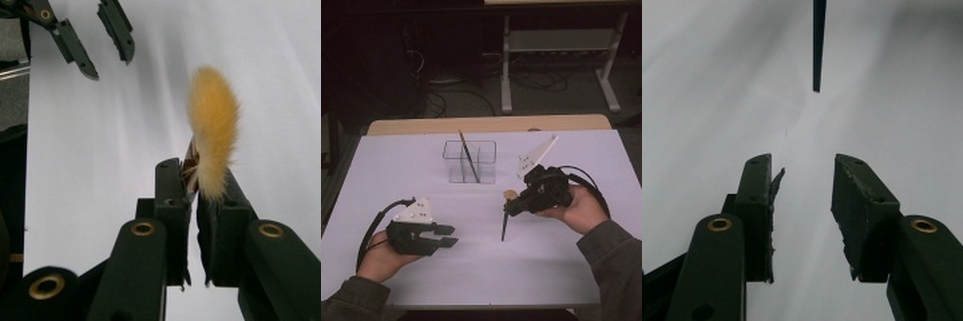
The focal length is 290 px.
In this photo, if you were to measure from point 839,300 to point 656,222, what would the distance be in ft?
0.382

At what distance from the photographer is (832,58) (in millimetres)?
265

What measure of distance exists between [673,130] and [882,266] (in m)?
0.178

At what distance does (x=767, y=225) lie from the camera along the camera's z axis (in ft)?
0.251

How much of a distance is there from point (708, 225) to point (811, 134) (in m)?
0.156

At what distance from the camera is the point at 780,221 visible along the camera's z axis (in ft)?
0.592

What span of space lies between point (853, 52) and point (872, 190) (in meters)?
0.220

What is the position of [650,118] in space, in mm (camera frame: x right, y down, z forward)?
(-114, -32, 209)

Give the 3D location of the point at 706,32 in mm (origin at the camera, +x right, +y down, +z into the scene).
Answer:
(-90, -121, 267)

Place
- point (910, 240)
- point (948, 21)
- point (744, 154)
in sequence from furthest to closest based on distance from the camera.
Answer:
point (948, 21)
point (744, 154)
point (910, 240)

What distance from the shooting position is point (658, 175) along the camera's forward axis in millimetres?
187

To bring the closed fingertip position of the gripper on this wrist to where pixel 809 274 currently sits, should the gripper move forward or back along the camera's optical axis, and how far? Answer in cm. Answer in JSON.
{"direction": "forward", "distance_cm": 5.2}

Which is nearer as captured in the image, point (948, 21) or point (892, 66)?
point (892, 66)

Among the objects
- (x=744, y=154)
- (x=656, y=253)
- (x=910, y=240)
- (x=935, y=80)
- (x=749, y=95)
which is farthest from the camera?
(x=935, y=80)

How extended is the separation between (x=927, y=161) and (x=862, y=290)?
0.348 ft

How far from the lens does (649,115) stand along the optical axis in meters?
0.211

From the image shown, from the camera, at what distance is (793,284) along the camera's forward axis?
0.162 m

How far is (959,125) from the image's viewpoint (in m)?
0.240

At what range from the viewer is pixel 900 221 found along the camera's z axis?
76 millimetres

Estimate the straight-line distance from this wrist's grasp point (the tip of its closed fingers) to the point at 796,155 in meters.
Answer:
0.094

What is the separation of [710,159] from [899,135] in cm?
14.1

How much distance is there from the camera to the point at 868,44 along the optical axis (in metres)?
0.280

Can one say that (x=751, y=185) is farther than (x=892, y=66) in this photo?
No

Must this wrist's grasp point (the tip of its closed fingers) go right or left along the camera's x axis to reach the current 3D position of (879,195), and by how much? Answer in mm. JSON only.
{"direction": "right", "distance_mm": 20}

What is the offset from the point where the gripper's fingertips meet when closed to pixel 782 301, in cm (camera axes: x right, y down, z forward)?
(-1.1, 6.9, 4.3)

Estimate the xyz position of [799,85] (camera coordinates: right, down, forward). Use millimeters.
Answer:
(-3, -63, 243)

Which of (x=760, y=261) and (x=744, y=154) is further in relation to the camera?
(x=744, y=154)
